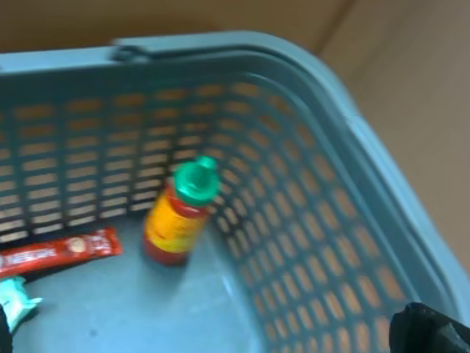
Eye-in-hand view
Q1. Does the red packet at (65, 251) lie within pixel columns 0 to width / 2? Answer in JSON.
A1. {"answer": "yes"}

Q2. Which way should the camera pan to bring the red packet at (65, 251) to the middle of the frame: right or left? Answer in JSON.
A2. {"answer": "left"}

